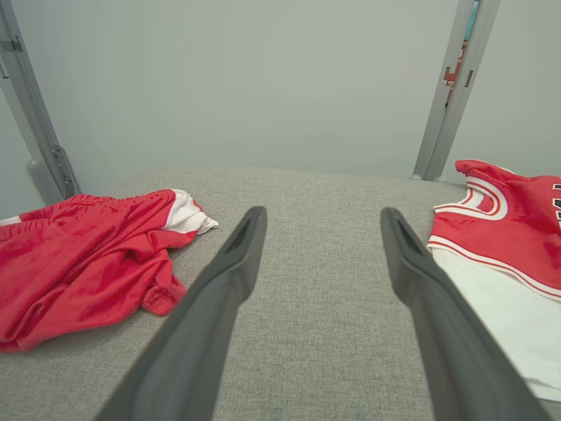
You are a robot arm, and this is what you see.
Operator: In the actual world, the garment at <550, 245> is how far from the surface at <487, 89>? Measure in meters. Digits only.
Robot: 0.464
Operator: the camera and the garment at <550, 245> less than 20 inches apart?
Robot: Yes
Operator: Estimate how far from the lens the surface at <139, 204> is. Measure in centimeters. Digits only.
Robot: 27.0
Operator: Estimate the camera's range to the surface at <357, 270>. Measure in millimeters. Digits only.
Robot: 248
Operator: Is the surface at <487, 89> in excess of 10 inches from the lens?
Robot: Yes
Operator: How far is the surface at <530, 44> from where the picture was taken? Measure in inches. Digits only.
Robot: 19.9
